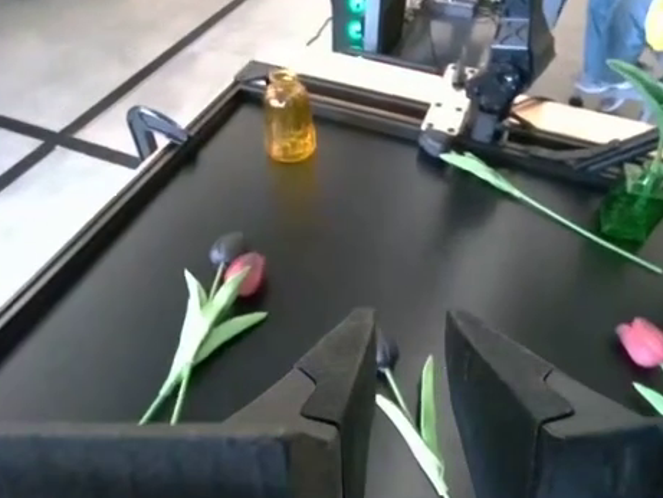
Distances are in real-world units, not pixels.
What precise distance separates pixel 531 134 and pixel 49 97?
7.661 ft

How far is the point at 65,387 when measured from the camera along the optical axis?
0.43m

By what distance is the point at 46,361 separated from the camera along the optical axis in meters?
0.45

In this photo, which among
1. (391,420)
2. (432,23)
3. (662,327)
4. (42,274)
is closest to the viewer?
(391,420)

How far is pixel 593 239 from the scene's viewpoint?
525mm

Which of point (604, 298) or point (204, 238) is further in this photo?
point (204, 238)

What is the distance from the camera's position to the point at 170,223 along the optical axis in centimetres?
55.5

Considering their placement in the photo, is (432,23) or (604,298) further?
(432,23)

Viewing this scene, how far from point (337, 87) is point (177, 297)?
0.40m

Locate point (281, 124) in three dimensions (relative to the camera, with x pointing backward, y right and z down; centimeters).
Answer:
(-58.3, -6.1, -15.3)

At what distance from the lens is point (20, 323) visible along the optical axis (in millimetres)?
468

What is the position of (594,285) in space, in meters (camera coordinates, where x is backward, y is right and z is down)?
(-0.484, 0.288, 0.040)

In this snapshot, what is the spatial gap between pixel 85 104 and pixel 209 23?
93.7cm

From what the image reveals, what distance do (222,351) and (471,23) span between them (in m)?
2.41

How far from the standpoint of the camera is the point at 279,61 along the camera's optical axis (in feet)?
2.55

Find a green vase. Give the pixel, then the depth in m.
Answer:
(636, 212), 0.501 m

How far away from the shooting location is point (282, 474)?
3.5 centimetres

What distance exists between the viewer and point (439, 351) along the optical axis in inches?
17.34
